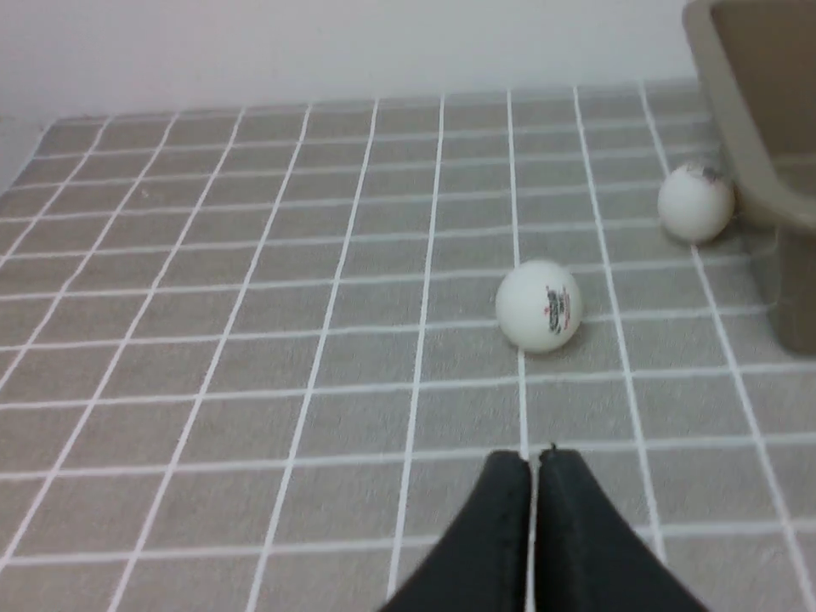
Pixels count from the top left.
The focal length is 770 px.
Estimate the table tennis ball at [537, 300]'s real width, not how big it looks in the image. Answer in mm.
Approximately 40 millimeters.
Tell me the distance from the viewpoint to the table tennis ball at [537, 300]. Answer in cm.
Approximately 34.1 centimeters.
